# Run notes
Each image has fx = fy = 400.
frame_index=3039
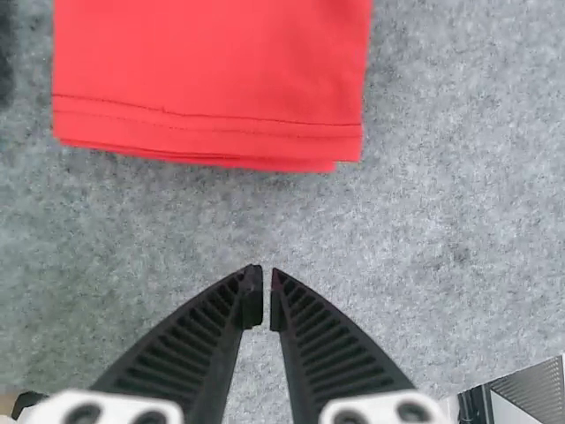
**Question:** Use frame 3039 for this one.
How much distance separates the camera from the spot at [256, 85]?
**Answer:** 184 mm

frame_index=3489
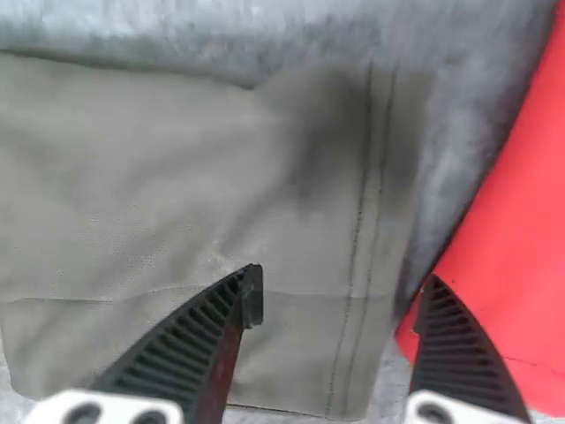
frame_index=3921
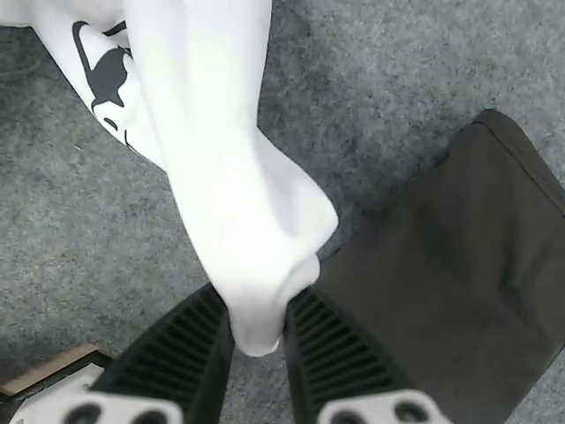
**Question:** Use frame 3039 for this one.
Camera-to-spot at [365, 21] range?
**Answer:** 194 mm

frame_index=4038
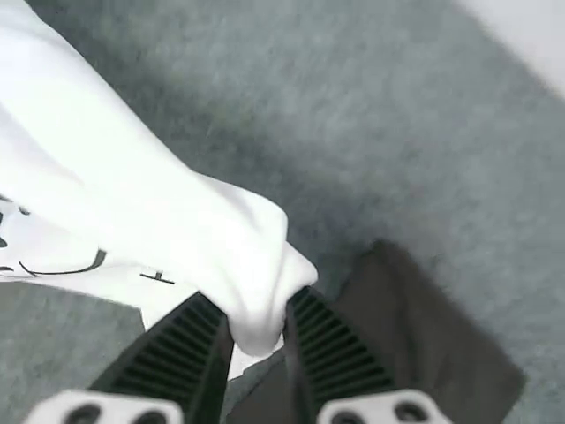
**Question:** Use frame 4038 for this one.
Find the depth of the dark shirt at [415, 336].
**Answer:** 286 mm

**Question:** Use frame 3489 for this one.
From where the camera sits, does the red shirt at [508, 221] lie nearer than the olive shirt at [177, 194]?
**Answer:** Yep

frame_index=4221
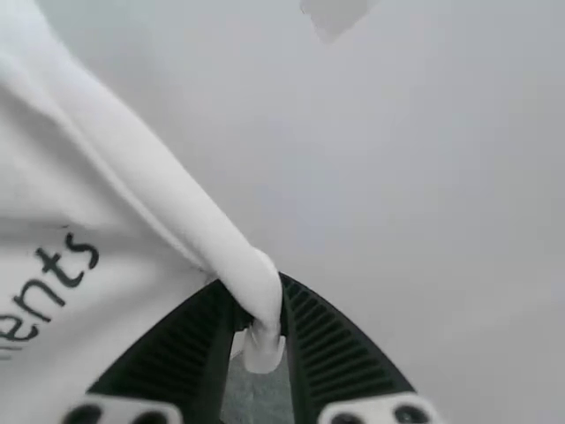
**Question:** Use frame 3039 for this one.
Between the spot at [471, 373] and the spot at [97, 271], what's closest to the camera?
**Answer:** The spot at [97, 271]

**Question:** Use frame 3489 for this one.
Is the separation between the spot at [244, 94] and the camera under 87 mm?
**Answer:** Nope

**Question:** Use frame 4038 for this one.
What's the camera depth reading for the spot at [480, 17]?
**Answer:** 373 mm

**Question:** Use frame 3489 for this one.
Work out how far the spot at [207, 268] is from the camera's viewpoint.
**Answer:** 192 mm

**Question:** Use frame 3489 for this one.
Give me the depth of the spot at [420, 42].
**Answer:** 150 mm

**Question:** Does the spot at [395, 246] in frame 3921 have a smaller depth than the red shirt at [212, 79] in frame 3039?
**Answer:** Nope

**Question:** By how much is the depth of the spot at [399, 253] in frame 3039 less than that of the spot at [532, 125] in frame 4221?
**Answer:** 211 mm

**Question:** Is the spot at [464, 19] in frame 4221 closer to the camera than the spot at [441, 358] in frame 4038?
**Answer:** Nope

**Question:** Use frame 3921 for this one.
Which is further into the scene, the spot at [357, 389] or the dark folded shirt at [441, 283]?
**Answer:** The dark folded shirt at [441, 283]

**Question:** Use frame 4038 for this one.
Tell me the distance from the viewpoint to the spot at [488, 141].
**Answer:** 369 mm

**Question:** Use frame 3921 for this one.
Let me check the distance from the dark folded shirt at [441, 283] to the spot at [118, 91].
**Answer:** 223 mm

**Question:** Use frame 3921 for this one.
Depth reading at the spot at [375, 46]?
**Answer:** 268 mm

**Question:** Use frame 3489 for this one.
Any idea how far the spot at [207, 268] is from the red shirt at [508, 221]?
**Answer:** 132 mm

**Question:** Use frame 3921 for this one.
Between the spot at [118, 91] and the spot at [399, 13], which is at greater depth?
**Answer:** The spot at [399, 13]

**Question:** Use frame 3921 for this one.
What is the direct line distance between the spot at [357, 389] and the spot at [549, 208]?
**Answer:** 245 mm

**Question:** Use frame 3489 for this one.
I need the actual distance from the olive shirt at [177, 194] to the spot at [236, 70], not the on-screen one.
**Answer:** 60 mm

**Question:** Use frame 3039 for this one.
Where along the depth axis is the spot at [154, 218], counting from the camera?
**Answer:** 209 mm

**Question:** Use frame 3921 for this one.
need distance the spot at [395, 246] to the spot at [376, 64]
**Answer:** 123 mm

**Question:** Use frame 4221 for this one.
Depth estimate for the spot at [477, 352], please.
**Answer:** 591 mm

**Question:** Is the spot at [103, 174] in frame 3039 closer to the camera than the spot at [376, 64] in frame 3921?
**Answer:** Yep

